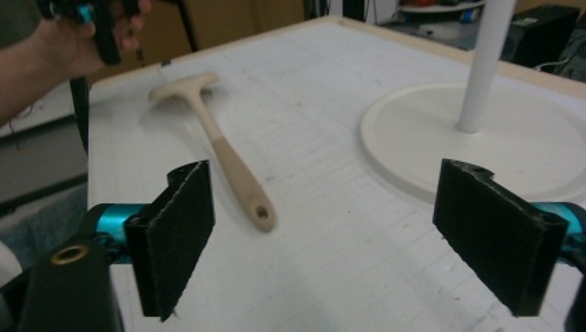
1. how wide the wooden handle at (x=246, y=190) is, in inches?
I'd estimate 0.9 inches.
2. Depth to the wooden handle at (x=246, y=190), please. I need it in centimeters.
25.6 centimeters from the camera.
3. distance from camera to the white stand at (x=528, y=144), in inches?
Around 10.4 inches.
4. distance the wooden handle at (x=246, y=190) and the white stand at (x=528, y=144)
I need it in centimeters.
My estimate is 25.1 centimeters.
